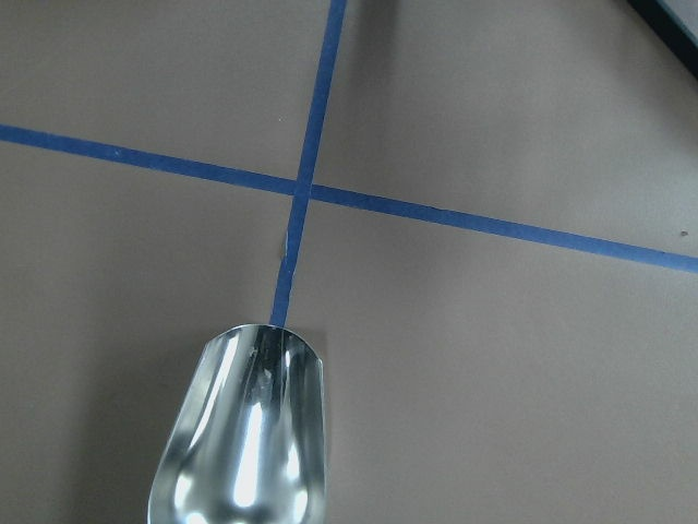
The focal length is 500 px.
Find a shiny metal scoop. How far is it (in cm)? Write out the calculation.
Position in the image: (243, 457)
Endpoints: (175, 424), (323, 424)
Span in the image = 323 - 175 = 148 px
Real span ≈ 8.7 cm
Depth = focal length × real span / span in the image = 500 × 8.7 / 148 = 29.4 cm
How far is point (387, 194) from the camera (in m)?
0.327
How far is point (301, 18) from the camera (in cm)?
32.5
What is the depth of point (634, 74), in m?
0.340
